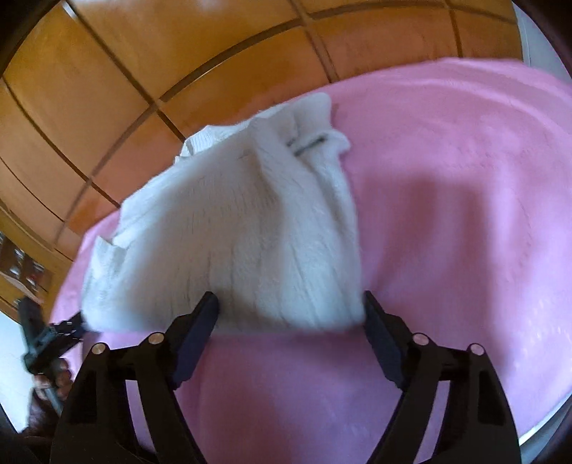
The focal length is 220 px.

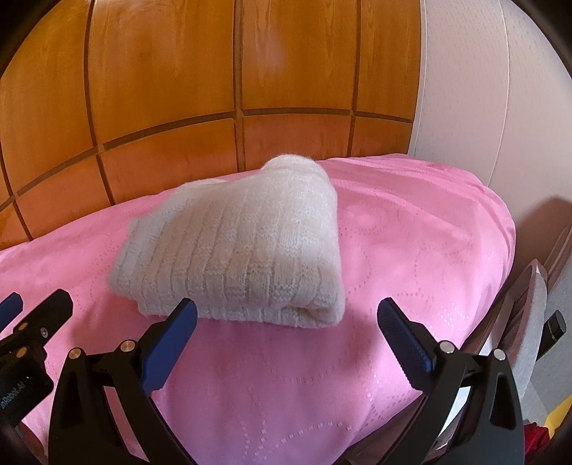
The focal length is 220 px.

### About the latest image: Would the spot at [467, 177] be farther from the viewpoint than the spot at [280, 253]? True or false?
true

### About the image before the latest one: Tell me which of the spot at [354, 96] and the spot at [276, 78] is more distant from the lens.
the spot at [276, 78]

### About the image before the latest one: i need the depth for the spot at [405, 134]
approx. 0.194 m

